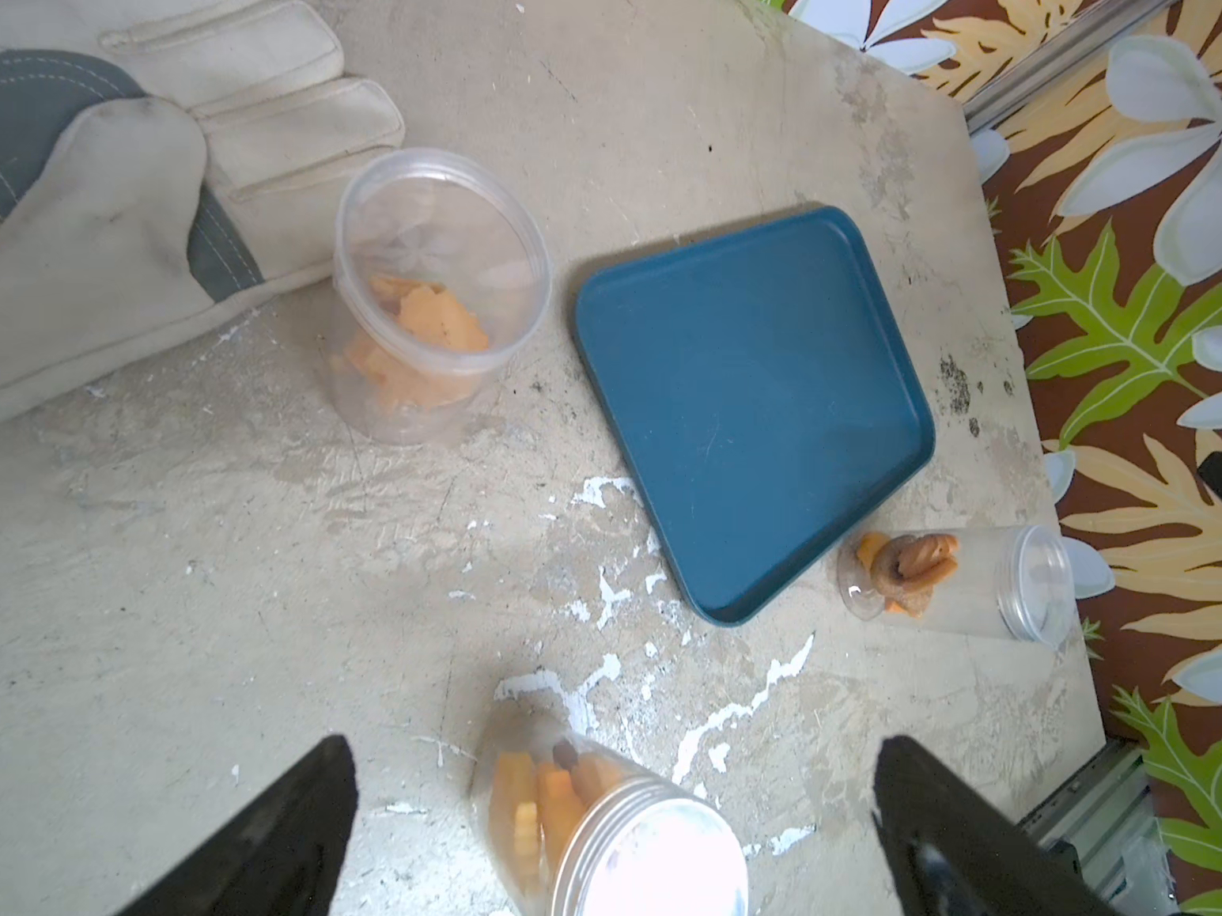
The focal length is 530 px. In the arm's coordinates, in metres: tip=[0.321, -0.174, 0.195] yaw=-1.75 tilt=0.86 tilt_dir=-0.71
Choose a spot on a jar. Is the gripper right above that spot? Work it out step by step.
Jar: at (1003, 591)
Going straight down, the gripper lands at: (421, 673)
Gap right in the image ≈ 0.293 m
Gap up in the image ≈ 0.035 m
Image right, in the arm's axes = (cos(yaw), sin(yaw)) = (cos(-1.75), sin(-1.75)) = (-0.178, -0.984)
Image up, in the arm's axes = (-sin(yaw), cos(yaw)) = (0.984, -0.178)
Move = gap right * image right + gap up * image up = 0.293 * (-0.178, -0.984) + 0.035 * (0.984, -0.178) = (-0.018, -0.295) m
Target = tip + move = (0.321, -0.174) + (-0.018, -0.295) = (0.303, -0.469) m
Length of the move = sqrt((-0.018)^2 + (-0.295)^2) = 0.296 m
Lined up (within 0.02 m)? 0.296 >= 0.02, so no
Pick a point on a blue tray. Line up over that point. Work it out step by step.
Blue tray: at (739, 338)
Going straight down, the gripper lands at: (421, 673)
Gap right in the image ≈ 0.199 m
Gap up in the image ≈ 0.203 m
Image right, in the arm's axes = (cos(yaw), sin(yaw)) = (cos(-1.75), sin(-1.75)) = (-0.178, -0.984)
Image up, in the arm's axes = (-sin(yaw), cos(yaw)) = (0.984, -0.178)
Move = gap right * image right + gap up * image up = 0.199 * (-0.178, -0.984) + 0.203 * (0.984, -0.178) = (0.164, -0.232) m
Target = tip + move = (0.321, -0.174) + (0.164, -0.232) = (0.485, -0.406) m
Length of the move = sqrt(0.164^2 + (-0.232)^2) = 0.284 m
Lined up before moving (within 0.02 m)? 0.284 >= 0.02, so no
